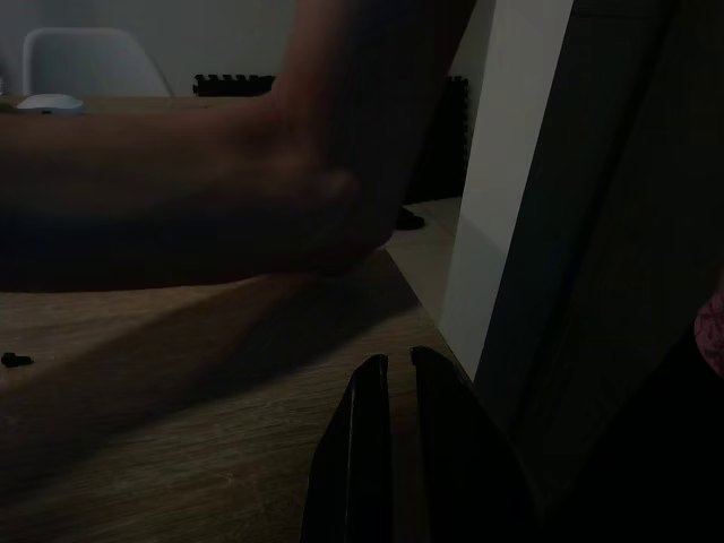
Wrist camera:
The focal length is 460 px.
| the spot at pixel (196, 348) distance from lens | 19 centimetres |
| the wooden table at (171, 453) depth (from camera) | 15 centimetres |
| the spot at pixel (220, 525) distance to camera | 13 centimetres |
